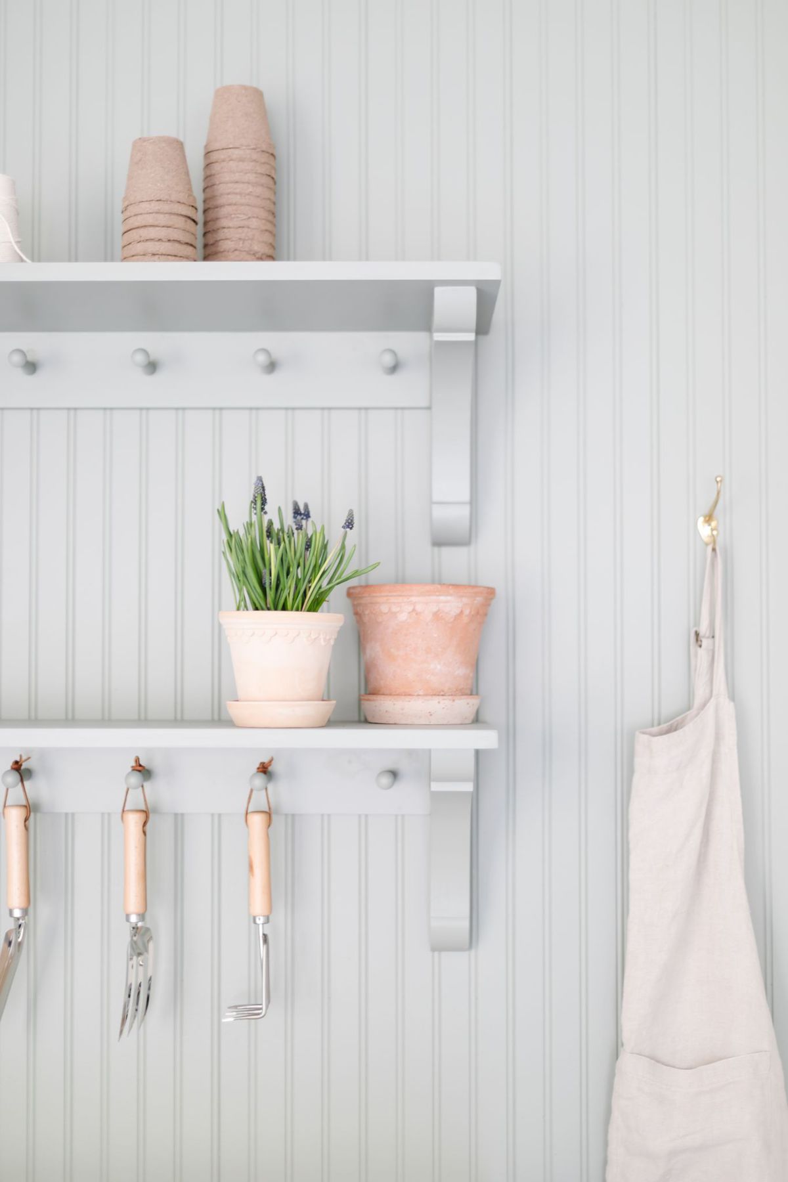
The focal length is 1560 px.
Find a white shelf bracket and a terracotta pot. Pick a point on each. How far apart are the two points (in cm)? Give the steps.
White shelf bracket: at (452, 413), depth ≈ 172.1 cm
Terracotta pot: at (419, 636), depth ≈ 166.2 cm
Difference across the image ≈ 24.8 cm
Depth difference = 172.1 - 166.2 = 5.9 cm
Straight-line distance = sqrt(difference across the image^2 + depth difference^2) = sqrt(24.8^2 + 5.9^2) = 25.5 cm
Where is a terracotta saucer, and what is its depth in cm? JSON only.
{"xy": [419, 709], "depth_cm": 165.9}
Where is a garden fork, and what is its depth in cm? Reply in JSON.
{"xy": [134, 904], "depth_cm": 170.7}
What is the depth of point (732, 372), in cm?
180.5
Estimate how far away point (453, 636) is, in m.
1.669
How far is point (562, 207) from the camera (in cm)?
181.8
